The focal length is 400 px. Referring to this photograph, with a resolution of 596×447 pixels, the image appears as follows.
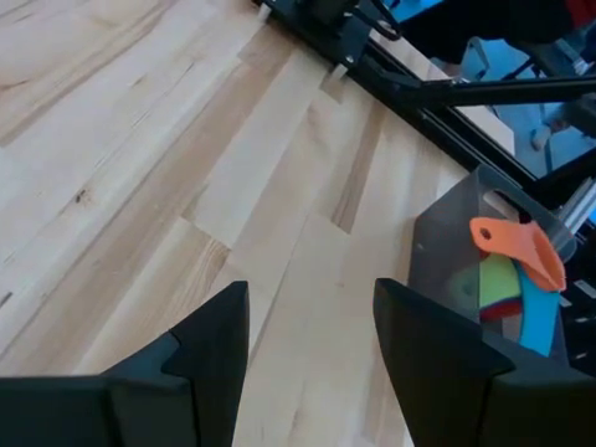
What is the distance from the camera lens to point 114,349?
21.8cm

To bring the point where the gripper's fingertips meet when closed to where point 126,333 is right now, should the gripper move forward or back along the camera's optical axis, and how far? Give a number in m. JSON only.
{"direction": "forward", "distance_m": 0.115}

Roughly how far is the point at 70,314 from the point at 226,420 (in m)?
0.177

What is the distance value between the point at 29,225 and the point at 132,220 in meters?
0.059

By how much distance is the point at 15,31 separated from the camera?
27.6cm

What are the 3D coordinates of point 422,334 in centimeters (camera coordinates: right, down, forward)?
(2.4, 2.1, 7.8)

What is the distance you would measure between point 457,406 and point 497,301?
0.967 ft

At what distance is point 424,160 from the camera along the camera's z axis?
488 millimetres

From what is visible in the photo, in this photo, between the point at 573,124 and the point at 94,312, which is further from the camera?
the point at 573,124

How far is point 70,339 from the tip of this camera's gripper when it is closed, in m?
0.166

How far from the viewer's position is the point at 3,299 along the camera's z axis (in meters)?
0.200

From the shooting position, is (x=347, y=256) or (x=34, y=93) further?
(x=347, y=256)

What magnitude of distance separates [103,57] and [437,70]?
50.6cm

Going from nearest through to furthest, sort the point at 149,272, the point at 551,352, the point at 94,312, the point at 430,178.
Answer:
the point at 94,312, the point at 149,272, the point at 551,352, the point at 430,178

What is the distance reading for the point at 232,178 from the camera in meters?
0.320

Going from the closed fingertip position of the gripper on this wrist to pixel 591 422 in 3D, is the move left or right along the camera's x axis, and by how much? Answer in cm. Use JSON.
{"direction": "right", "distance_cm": 2.7}

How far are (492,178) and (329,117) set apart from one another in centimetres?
16.9

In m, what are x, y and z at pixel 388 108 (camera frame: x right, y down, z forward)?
(0.109, -0.140, 0.499)

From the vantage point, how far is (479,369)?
6.2 centimetres

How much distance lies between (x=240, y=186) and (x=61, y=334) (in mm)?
165

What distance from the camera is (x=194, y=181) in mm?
299

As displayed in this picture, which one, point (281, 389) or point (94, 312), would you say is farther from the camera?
point (281, 389)

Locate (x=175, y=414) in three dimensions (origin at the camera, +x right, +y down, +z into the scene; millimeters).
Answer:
(-16, 24, 50)

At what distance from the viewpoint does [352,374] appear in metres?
0.295

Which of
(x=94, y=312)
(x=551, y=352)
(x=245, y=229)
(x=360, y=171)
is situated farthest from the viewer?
(x=360, y=171)

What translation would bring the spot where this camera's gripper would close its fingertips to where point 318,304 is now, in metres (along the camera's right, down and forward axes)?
(0.012, 0.042, 0.198)

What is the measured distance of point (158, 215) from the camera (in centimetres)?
27.0
